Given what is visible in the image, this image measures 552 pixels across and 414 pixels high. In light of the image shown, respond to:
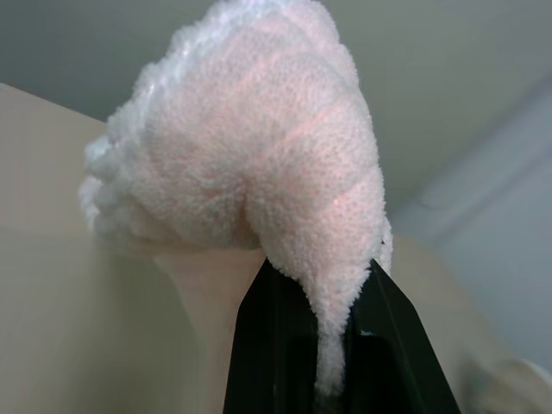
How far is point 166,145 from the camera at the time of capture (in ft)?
0.231

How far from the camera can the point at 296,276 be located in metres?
0.065

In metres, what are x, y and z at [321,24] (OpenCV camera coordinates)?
(0.012, -0.047, 0.087)

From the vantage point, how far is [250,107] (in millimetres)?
66

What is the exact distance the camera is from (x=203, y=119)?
0.223 ft

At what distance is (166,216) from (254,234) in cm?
1.9

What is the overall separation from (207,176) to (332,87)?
0.031 metres

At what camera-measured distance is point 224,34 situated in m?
0.074

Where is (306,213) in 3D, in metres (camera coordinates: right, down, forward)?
(0.006, 0.001, 0.063)

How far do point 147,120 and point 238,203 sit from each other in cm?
2.6

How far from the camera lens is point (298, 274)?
65mm

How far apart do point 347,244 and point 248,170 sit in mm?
23

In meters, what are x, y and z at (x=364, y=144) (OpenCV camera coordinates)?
(0.017, -0.013, 0.067)

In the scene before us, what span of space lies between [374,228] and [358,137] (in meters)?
0.018

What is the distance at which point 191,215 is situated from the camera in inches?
2.83

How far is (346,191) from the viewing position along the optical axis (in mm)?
64

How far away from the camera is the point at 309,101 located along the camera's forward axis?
66mm
